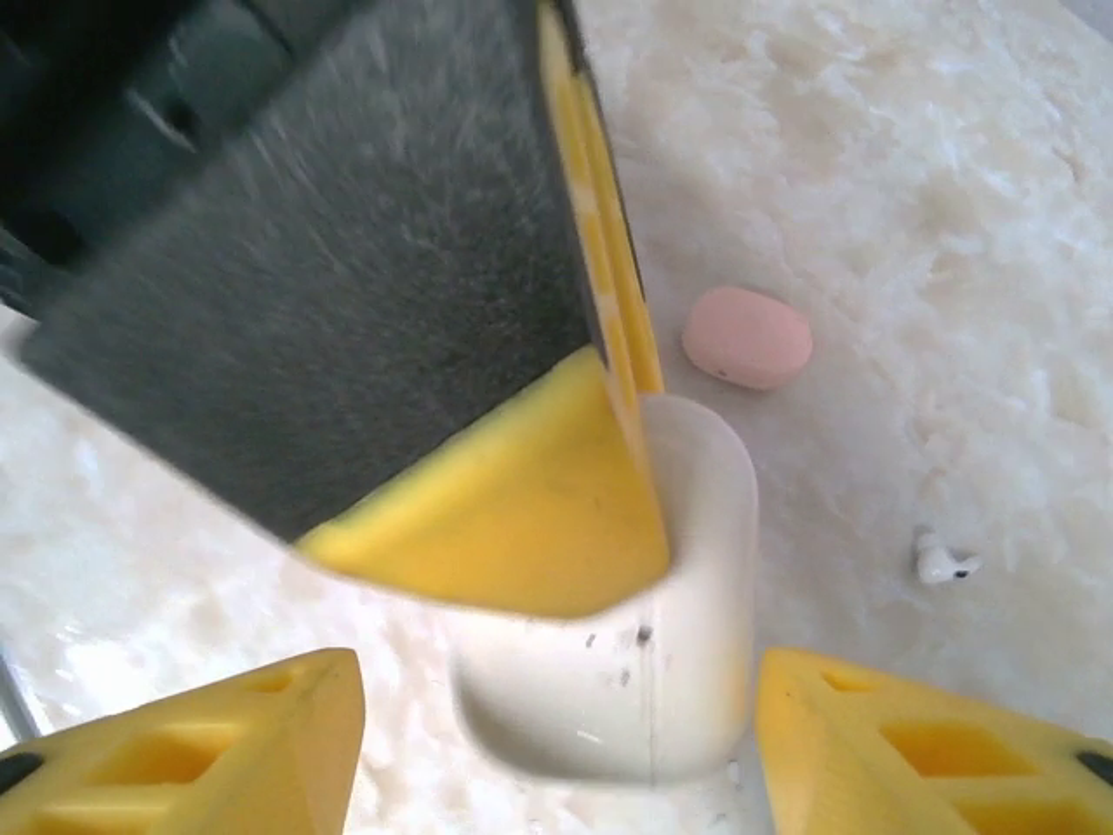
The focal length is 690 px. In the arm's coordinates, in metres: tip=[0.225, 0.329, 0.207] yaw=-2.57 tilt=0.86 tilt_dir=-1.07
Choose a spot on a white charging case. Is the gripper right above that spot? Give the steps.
White charging case: pixel (653, 653)
Where the gripper would land: (561, 683)
Error right in the image ≈ 0.012 m
Error up in the image ≈ 0.003 m
Image right, in the arm's axes = (cos(yaw), sin(yaw)) = (cos(-2.57), sin(-2.57)) = (-0.841, -0.541)
Image up, in the arm's axes = (-sin(yaw), cos(yaw)) = (0.541, -0.841)
Move = error right * image right + error up * image up = 0.012 * (-0.841, -0.541) + 0.003 * (0.541, -0.841) = (-0.008, -0.009) m
New position = tip + move = (0.225, 0.329) + (-0.008, -0.009) = (0.217, 0.320) m
Length of the move = sqrt((-0.008)^2 + (-0.009)^2) = 0.012 m
Lined up (within 0.02 m)? 0.012 < 0.02, so yes
